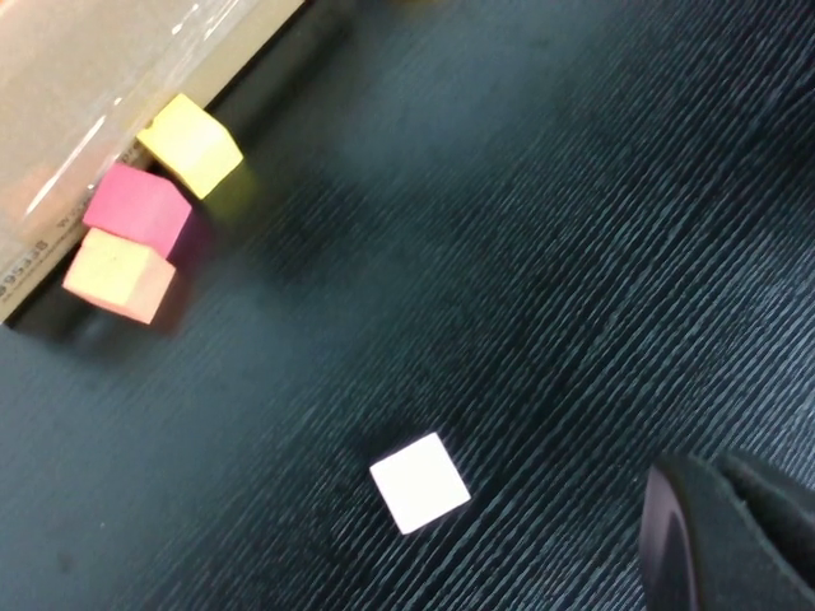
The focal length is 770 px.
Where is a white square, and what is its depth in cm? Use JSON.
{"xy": [419, 481], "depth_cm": 38.4}
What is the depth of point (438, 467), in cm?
38.4
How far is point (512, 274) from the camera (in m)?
0.414
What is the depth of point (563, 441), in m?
0.387
